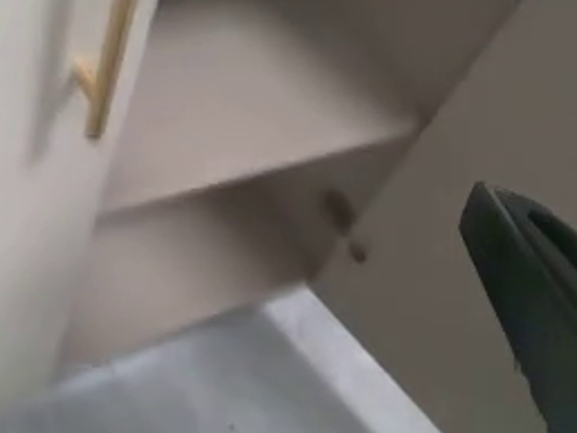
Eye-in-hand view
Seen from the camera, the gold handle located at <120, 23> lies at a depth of 36.4 cm.
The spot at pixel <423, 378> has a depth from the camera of 90.3 cm.
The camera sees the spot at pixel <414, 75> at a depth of 78.7 cm.
